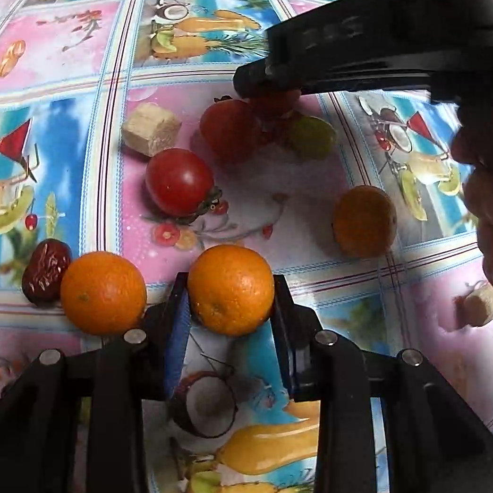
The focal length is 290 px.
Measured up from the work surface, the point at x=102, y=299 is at 2.6 centimeters.
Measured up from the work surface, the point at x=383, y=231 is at 2.5 centimeters.
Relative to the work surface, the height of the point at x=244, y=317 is 2.4 centimeters.
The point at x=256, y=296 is 2.6 centimeters above the work surface.
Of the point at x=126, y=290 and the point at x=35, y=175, the point at x=126, y=290 is higher.
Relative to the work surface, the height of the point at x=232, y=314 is 2.4 centimeters.
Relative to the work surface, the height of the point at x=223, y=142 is 1.9 centimeters.
